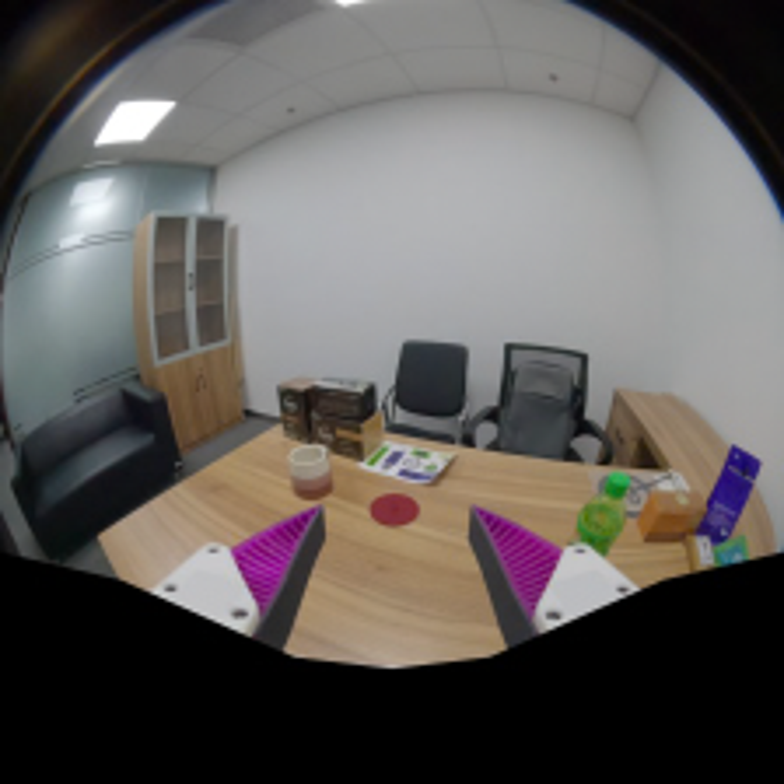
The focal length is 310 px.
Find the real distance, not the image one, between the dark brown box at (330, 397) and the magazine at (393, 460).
20.1 cm

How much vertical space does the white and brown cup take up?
8.0 cm

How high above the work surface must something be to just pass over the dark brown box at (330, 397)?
16.9 cm

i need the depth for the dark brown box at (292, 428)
75.7 cm

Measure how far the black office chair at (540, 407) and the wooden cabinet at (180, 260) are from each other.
248.2 cm

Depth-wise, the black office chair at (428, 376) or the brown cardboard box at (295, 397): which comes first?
The brown cardboard box

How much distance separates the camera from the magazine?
68.5 cm

